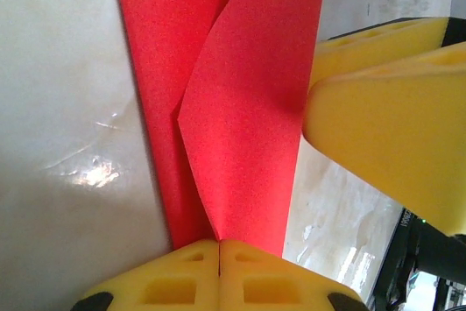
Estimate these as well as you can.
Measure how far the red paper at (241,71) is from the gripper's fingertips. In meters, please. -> 0.050 meters
